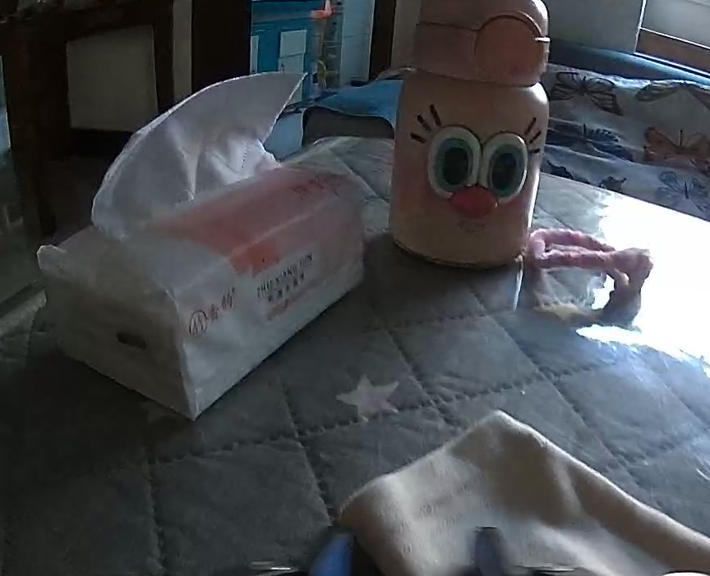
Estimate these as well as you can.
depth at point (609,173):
140 centimeters
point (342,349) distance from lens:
26 centimeters
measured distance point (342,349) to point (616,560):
14 centimeters
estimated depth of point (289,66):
326 centimeters
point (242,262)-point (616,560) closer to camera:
Point (616,560)
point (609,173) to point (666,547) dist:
140 centimeters
